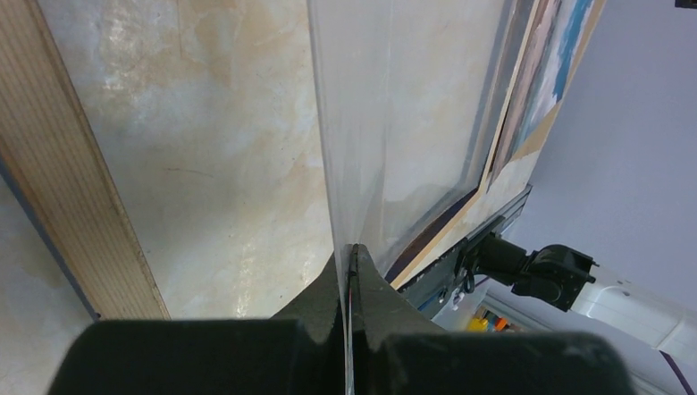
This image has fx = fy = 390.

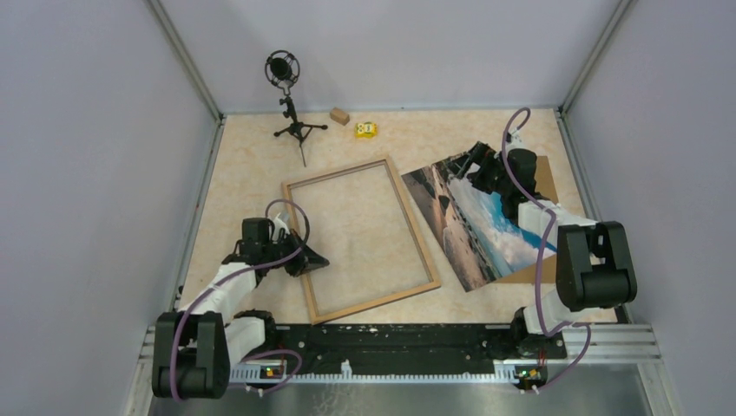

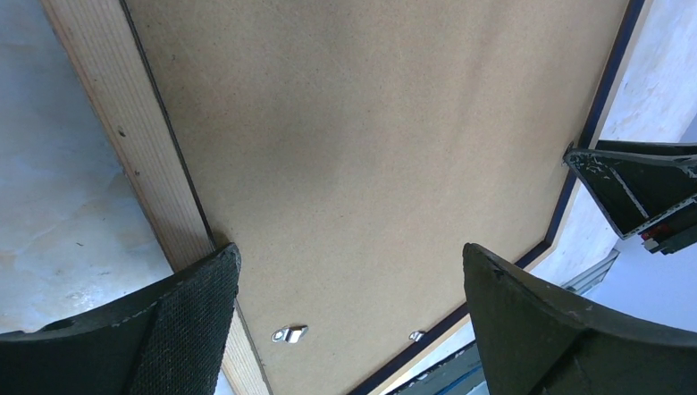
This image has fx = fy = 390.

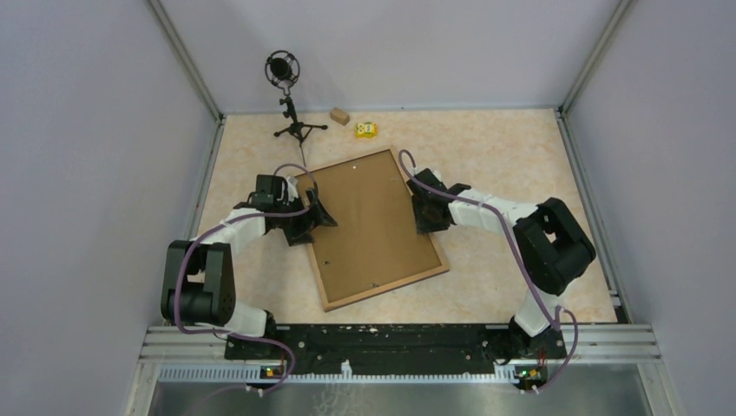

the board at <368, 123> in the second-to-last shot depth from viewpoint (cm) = 16.4
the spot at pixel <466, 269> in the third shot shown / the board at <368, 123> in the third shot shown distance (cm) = 7.1
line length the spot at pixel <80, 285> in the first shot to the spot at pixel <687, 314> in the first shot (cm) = 59.7
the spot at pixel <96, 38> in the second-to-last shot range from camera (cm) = 9.2
